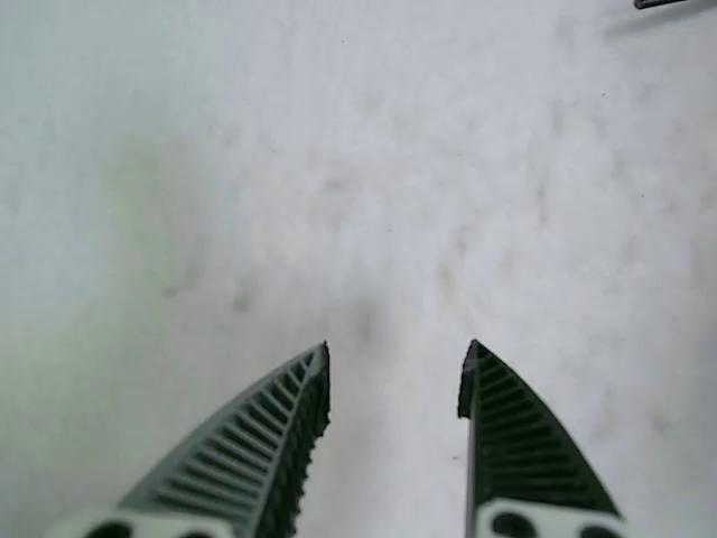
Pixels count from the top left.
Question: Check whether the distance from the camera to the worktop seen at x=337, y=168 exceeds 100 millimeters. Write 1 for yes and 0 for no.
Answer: 1

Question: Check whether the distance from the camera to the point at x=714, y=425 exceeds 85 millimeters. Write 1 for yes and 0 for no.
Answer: 1

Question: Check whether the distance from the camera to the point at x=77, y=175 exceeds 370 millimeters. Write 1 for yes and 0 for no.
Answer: 0

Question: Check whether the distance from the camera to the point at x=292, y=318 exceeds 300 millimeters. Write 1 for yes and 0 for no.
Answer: 0

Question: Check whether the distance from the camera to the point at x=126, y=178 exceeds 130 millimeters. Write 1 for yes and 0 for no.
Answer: 1

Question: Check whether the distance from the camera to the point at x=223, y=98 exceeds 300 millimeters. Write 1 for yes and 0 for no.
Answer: 0

